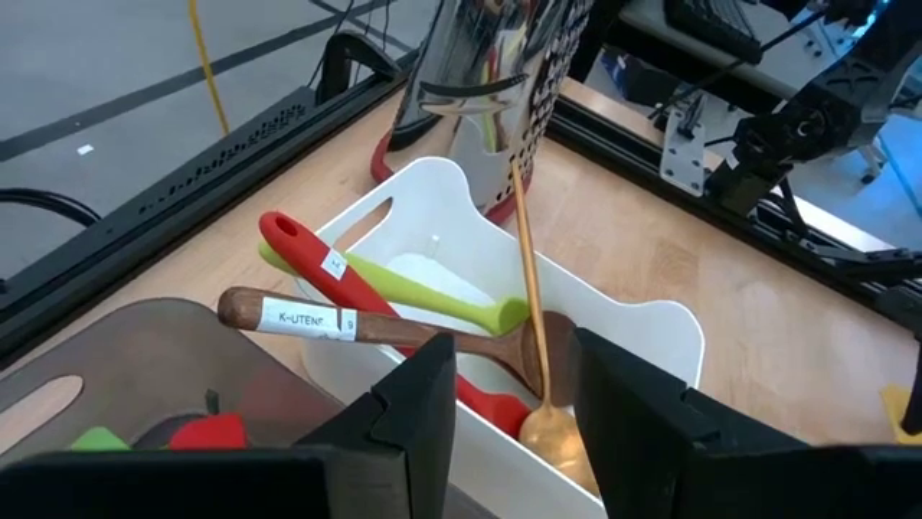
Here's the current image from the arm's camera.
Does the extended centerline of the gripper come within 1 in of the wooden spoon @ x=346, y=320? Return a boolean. false
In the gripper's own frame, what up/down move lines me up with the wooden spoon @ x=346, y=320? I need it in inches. 1.0 in down
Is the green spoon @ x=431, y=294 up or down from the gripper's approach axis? down
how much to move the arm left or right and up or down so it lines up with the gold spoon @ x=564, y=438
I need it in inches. 1.6 in to the right, then 4.5 in down
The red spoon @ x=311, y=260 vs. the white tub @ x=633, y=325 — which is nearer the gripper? the red spoon
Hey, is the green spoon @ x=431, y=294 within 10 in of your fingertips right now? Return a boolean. true
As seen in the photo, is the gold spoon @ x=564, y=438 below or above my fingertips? below
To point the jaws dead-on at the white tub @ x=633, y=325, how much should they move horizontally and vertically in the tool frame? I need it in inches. 3.6 in to the right, then 3.0 in down
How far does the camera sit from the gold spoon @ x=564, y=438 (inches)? approx. 9.7 in
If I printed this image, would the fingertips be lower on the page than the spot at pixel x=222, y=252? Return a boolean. true
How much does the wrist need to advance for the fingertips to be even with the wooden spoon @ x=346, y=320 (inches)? approx. 2.4 in
